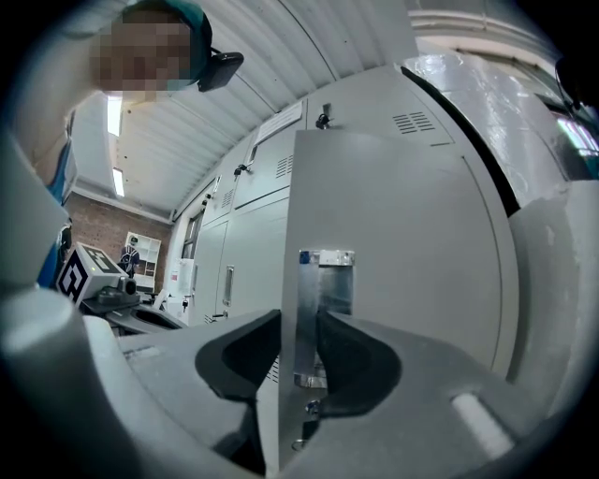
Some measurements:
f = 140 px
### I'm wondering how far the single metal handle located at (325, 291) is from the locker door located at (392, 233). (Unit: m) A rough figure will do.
approximately 0.08 metres

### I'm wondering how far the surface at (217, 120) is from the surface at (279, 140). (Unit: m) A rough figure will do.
approximately 1.79 metres

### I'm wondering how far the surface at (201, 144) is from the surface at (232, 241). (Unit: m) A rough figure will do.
approximately 2.31 metres

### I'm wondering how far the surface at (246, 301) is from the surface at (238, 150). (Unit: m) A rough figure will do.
approximately 0.69 metres

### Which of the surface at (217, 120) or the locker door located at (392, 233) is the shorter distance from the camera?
the locker door located at (392, 233)

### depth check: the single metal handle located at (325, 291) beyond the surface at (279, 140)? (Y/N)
N

